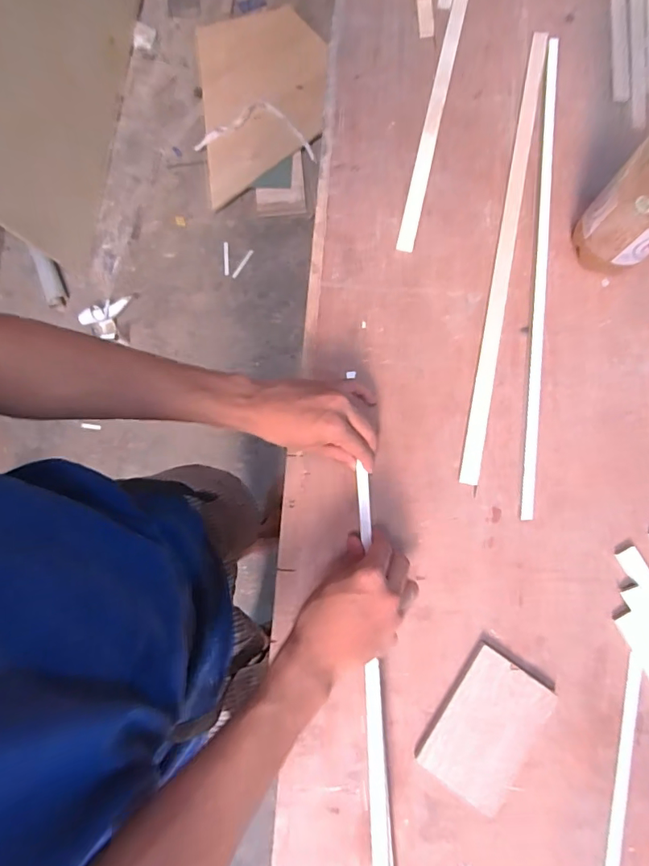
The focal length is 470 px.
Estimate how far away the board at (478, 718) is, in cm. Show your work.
Edges: (525, 669), (449, 792)
Physical size: about 14.4 cm
Size in pixels = sqrt((525 - 449)^2 + (792 - 669)^2) = 145 px
Depth = focal length * physical size / size in pixels = 470 * 14.4 / 145 = 46.7 cm
